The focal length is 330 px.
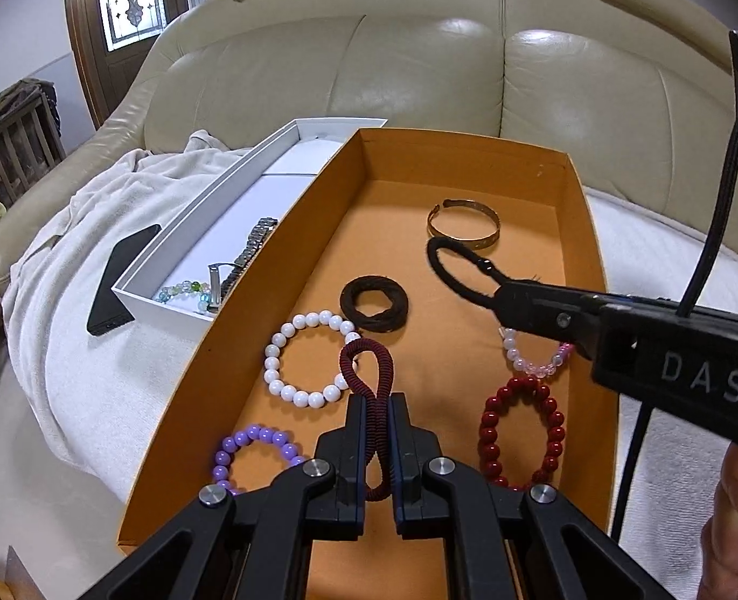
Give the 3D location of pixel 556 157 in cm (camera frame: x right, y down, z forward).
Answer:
(16.3, -12.8, 23.7)

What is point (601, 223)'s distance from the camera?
0.284 metres

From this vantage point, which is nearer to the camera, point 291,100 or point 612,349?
point 612,349

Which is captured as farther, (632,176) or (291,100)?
(291,100)

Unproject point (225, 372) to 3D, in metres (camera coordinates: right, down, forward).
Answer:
(-0.079, 0.039, 0.167)

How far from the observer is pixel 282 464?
160mm

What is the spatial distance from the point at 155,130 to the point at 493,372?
2.426 feet

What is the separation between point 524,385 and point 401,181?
0.230m

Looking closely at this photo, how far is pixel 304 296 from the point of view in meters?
0.234

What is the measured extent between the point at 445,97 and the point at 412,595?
50.6cm

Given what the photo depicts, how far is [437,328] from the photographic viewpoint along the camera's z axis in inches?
8.00

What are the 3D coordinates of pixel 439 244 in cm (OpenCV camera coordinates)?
(3.4, -2.7, 15.6)

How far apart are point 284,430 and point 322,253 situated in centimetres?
14.1

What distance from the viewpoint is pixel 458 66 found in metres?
0.371

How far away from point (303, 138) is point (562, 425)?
44.8cm

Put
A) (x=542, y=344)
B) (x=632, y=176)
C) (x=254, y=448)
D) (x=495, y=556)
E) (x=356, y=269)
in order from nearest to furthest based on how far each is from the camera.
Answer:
1. (x=495, y=556)
2. (x=254, y=448)
3. (x=542, y=344)
4. (x=356, y=269)
5. (x=632, y=176)

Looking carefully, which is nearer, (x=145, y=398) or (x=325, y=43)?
(x=145, y=398)

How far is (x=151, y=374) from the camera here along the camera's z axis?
205 millimetres

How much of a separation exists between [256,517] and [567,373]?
0.615 feet

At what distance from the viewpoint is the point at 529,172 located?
10.25 inches

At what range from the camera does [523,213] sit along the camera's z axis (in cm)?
27.1

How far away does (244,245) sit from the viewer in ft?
0.909

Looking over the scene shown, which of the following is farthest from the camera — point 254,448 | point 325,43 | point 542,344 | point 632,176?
point 325,43
